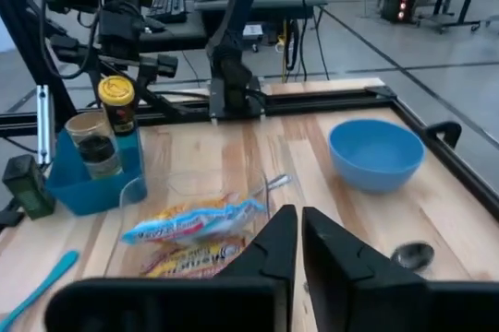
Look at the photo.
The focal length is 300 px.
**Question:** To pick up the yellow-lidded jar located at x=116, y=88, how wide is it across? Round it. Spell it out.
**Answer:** five centimetres

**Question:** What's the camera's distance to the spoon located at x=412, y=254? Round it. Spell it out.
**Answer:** thirty-eight centimetres

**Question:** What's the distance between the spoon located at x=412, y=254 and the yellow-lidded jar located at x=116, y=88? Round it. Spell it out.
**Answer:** forty-eight centimetres

